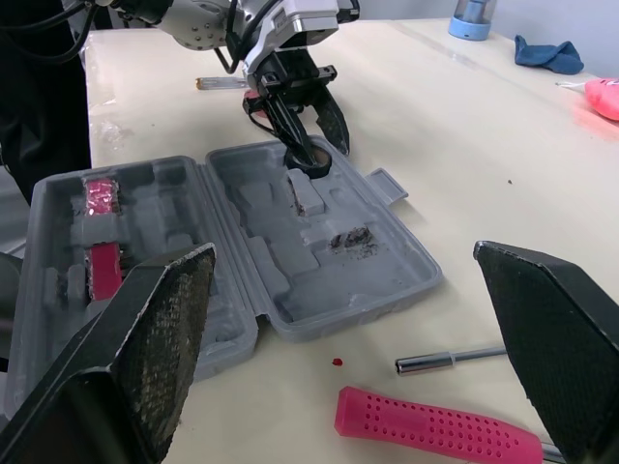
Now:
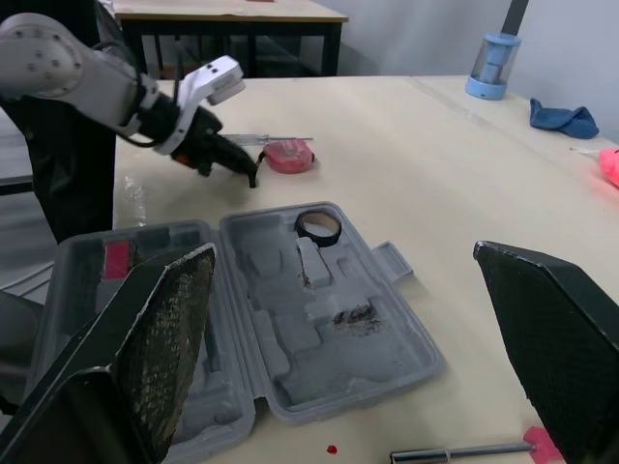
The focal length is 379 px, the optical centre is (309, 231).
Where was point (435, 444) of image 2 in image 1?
[440, 350]
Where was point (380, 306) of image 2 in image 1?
[376, 230]
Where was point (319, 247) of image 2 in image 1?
[311, 179]
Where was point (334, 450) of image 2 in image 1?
[339, 363]
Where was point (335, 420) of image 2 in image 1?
[338, 335]
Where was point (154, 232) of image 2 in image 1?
[136, 169]
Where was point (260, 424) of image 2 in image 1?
[263, 342]
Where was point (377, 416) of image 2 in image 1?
[381, 328]
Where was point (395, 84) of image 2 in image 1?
[376, 28]
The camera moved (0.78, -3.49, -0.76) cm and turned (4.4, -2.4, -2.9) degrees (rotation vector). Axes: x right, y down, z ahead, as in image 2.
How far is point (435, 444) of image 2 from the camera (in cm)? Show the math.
In image 1: (440, 350)
Lens distortion: small
Corrected for the turn = (440, 350) rotated by (-4.4, 2.4, 2.9) degrees = (455, 392)
Shift in y = 392 - 444 = -52 px
Pixels from centre = 392 - 231 = 161 px
Depth = (focal length * move down - pixels from centre * move ahead) / shift = (379 * (-3.49) - 161 * (-0.76)) / (-52) = (-1322.71 - (-122.36)) / (-52) = -1200.35 / (-52) = 23.1 cm
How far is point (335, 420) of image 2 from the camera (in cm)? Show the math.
In image 1: (338, 335)
Lens distortion: small
Corrected for the turn = (338, 335) rotated by (-4.4, 2.4, 2.9) degrees = (349, 369)
Shift in y = 369 - 420 = -51 px
Pixels from centre = 369 - 231 = 138 px
Depth = (focal length * move down - pixels from centre * move ahead) / shift = (379 * (-3.49) - 138 * (-0.76)) / (-51) = (-1322.71 - (-104.88)) / (-51) = -1217.83 / (-51) = 23.9 cm
